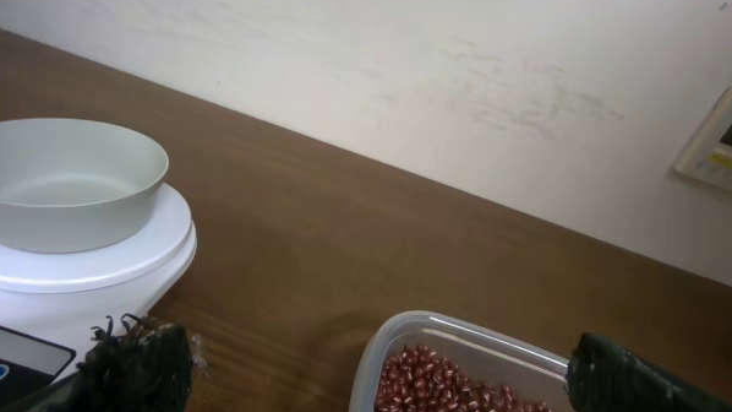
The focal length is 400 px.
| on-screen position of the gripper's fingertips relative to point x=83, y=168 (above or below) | below |
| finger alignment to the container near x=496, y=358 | right 71 mm; down 128 mm |
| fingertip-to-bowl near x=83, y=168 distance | 332 mm |
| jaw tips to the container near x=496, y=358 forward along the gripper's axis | 121 mm |
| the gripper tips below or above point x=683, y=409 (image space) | above |
